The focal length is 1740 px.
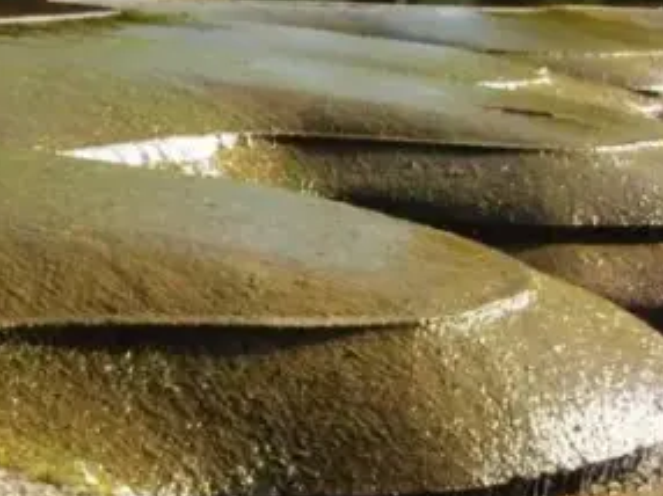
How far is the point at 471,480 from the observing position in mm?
6528

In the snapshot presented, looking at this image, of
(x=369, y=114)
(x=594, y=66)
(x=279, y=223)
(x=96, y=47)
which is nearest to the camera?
(x=279, y=223)

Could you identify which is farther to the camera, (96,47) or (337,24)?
(337,24)

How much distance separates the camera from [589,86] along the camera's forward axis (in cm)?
1529

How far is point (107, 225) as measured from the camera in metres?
7.58

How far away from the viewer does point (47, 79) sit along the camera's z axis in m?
11.6

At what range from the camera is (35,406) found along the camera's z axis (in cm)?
616

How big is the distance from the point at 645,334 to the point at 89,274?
2.66m

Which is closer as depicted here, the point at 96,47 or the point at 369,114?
the point at 369,114

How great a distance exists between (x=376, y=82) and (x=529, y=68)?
2.80 m

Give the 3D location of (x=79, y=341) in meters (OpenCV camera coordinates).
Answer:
(-0.95, 0.35, 6.51)

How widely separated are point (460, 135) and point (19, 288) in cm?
490

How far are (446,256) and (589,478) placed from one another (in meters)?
1.69

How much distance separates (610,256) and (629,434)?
3148 millimetres

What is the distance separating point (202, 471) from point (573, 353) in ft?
6.50

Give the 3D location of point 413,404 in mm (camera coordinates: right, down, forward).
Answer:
(315, 600, 6671)

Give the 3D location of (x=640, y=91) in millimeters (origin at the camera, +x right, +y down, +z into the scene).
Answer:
(2809, -1420, 15927)

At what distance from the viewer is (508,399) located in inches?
272

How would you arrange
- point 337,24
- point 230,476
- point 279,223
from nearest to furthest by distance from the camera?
point 230,476 < point 279,223 < point 337,24

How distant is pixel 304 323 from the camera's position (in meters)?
6.82

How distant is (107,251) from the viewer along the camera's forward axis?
23.6 feet

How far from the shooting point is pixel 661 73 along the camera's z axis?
16.8 m

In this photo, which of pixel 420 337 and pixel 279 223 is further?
pixel 279 223
